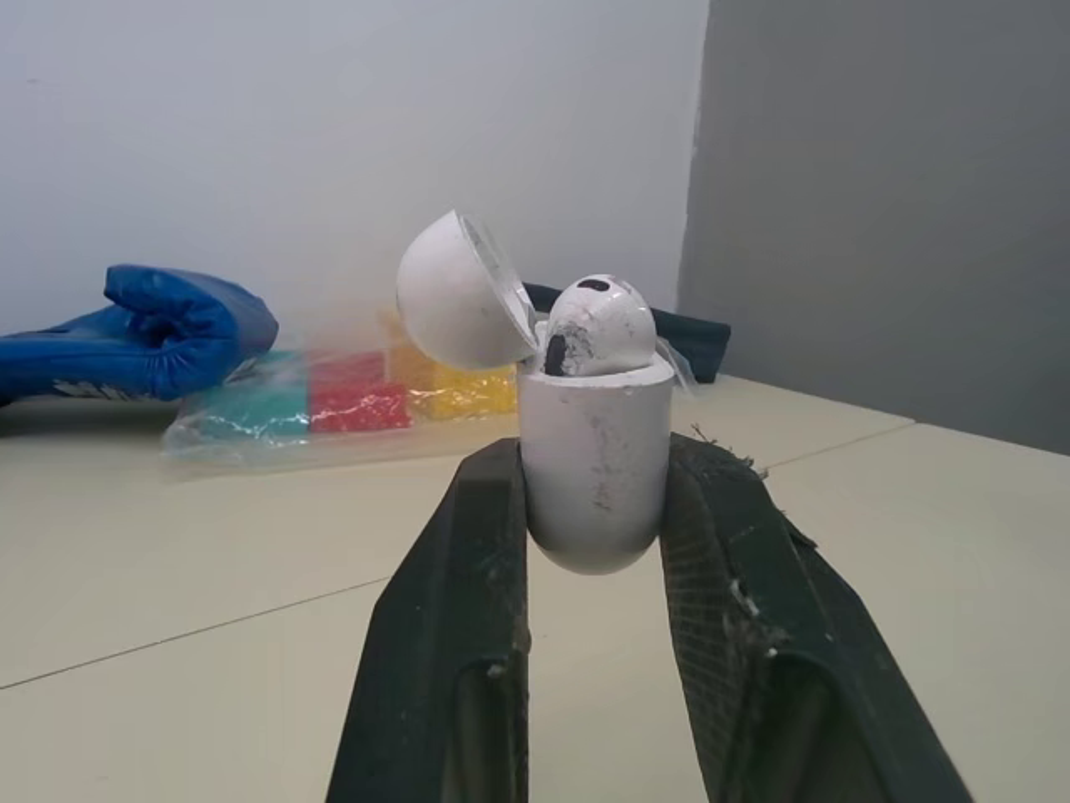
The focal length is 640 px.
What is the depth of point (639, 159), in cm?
88.4
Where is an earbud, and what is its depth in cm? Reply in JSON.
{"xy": [599, 330], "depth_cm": 8.0}
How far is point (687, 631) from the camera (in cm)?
7.4
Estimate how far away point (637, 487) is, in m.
0.081
